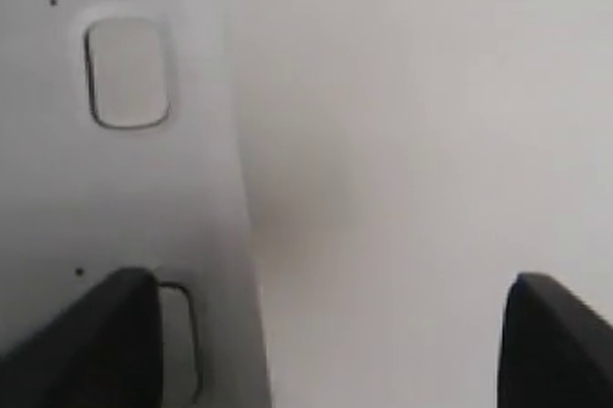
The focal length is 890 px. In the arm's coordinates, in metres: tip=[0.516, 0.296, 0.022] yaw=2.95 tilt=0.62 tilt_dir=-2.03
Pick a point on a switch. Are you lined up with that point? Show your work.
Switch: pixel (178, 343)
Spot straight below the gripper: (284, 376)
Offset right in the picture ≈ -0.020 m
Offset up in the picture ≈ 0.005 m
Picture right, in the arm's axes = (cos(yaw), sin(yaw)) = (cos(2.95), sin(2.95)) = (-0.982, 0.190)
Picture up, in the arm's axes = (-sin(yaw), cos(yaw)) = (-0.190, -0.982)
Move = offset right · picture right + offset up · picture up = -0.020 · (-0.982, 0.190) + 0.005 · (-0.190, -0.982) = (0.019, -0.009) m
New position = tip + move = (0.516, 0.296) + (0.019, -0.009) = (0.535, 0.287) m
Distance to move = √(0.019² + (-0.009)²) = 0.021 m
Lined up (within 0.02 m)? 0.021 ≥ 0.02, so no
